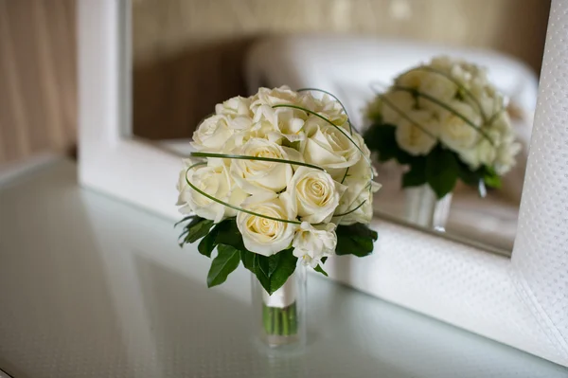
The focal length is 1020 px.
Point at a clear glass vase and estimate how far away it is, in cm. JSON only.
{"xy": [281, 312], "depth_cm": 123.3}
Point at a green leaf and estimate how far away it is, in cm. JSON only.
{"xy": [271, 267], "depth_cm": 112.1}
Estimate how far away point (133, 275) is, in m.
1.449
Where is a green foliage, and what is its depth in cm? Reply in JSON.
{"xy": [256, 261], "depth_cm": 112.3}
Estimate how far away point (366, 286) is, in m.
1.389
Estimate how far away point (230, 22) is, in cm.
167.5
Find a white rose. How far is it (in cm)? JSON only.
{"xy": [263, 169], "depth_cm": 107.6}
